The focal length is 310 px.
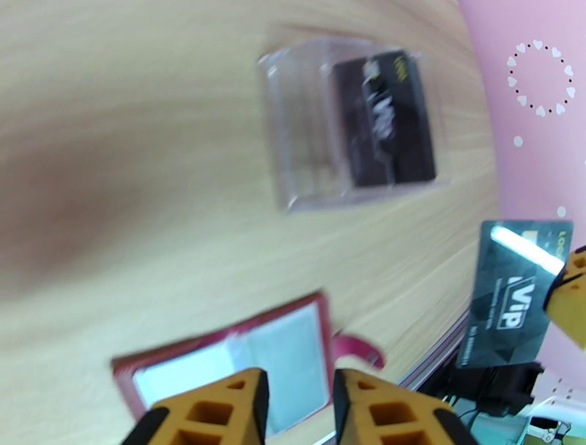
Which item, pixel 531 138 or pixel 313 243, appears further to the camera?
pixel 531 138

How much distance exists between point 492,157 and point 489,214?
109 millimetres

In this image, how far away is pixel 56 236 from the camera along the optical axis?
0.117 meters

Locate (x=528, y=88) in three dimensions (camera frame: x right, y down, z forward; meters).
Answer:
(0.478, -0.286, 0.431)

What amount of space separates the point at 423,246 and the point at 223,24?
11.04 inches

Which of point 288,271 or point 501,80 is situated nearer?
point 288,271

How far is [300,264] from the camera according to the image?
8.30 inches

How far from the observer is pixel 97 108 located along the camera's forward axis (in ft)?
0.409

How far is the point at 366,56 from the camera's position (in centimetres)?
17.9

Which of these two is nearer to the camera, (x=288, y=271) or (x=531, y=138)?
(x=288, y=271)

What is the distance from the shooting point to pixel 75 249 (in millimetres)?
124

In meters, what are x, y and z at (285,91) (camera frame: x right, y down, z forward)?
(-0.007, -0.093, 0.195)

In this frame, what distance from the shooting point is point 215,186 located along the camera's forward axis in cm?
17.1

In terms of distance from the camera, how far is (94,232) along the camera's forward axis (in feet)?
0.429

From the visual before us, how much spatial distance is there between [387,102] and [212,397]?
0.609 feet

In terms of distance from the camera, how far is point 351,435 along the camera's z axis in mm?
63
